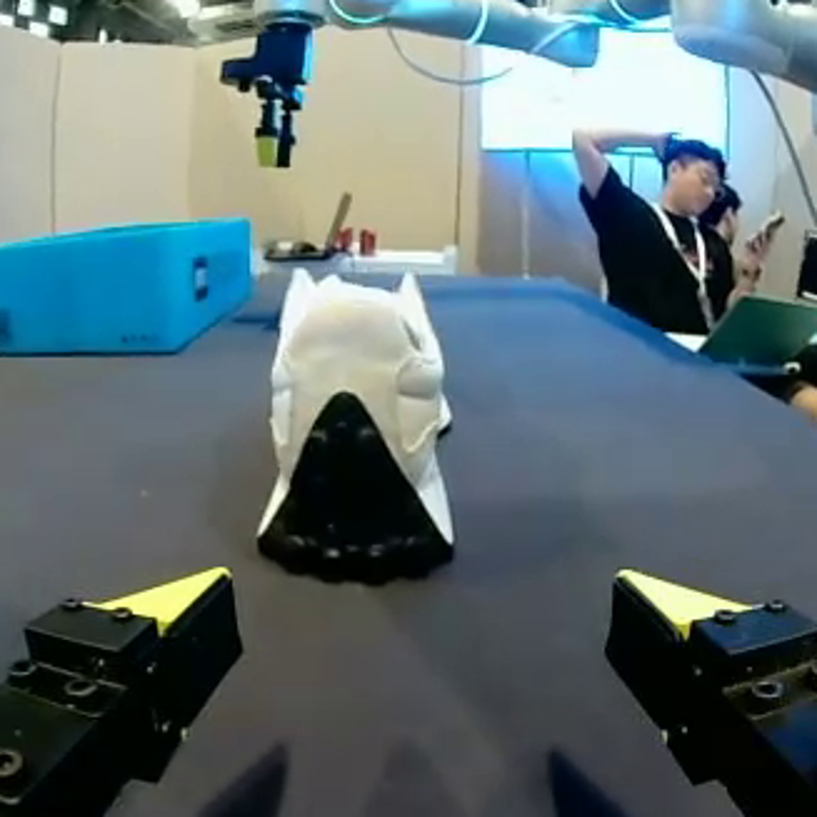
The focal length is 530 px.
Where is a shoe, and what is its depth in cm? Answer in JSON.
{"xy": [353, 418], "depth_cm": 20.2}
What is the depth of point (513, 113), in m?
2.018
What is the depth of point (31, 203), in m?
1.895
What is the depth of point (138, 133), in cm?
228.1
